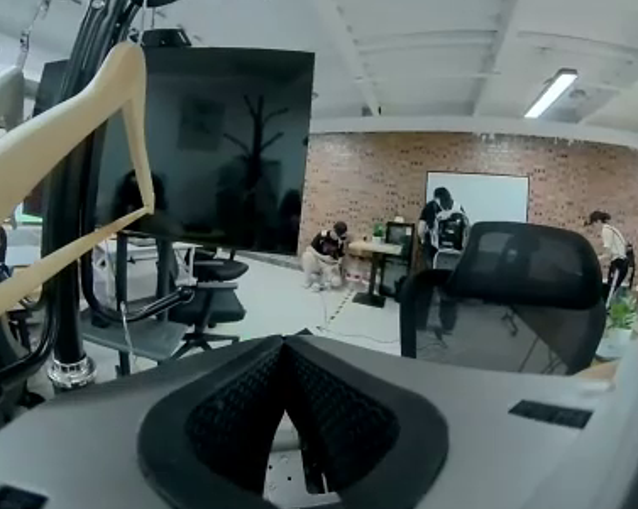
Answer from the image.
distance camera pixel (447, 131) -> 10.9 feet
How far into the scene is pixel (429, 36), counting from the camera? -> 6.0 feet
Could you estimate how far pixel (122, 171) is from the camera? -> 2.3 feet
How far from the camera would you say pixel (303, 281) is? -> 12.3 feet
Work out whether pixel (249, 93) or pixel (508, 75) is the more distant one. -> pixel (508, 75)
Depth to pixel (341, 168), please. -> 12.8 feet
